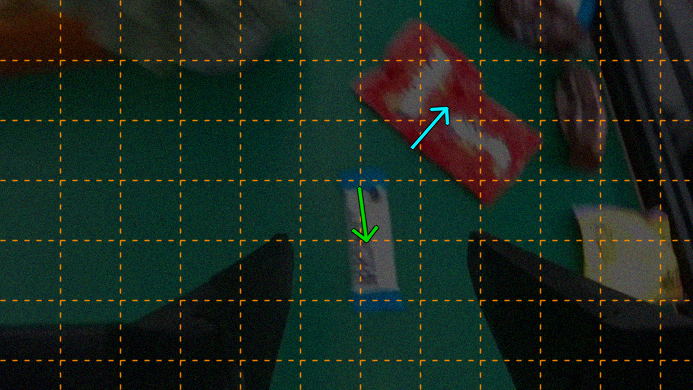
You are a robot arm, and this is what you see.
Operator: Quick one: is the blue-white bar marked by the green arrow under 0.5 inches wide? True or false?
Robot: False
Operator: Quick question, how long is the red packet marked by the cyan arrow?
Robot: Around 5.5 inches
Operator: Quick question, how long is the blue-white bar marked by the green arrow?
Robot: Around 3.9 inches
